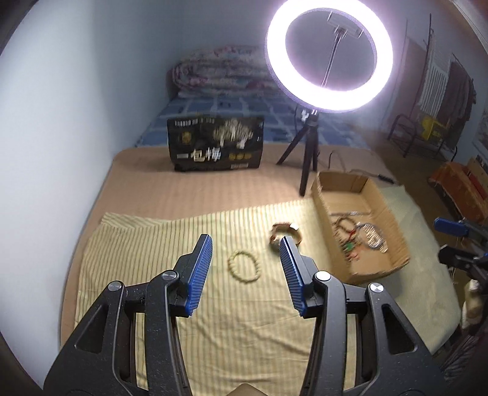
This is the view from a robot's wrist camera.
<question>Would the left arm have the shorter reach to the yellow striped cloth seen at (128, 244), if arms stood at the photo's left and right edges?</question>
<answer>Yes.</answer>
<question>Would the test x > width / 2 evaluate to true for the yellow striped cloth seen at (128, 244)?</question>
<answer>No.</answer>
